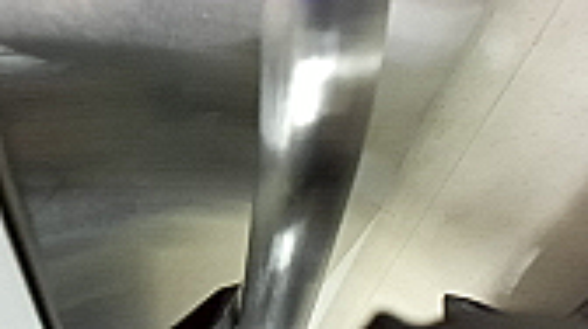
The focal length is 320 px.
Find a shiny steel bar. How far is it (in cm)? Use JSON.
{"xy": [323, 33], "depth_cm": 8.2}
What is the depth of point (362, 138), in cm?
10.5
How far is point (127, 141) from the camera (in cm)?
12.3
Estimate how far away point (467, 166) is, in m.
0.76
